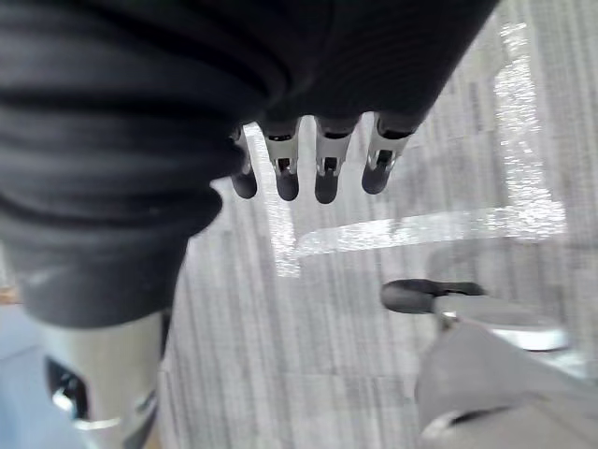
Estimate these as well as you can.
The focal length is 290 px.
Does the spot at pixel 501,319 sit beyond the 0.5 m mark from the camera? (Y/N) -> N
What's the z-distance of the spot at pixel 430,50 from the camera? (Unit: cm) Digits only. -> 6.8
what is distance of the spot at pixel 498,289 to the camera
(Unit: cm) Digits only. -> 54.3
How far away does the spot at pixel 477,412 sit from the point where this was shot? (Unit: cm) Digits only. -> 17.8
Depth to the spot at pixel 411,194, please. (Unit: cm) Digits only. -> 57.5
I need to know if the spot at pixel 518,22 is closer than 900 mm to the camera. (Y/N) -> Y
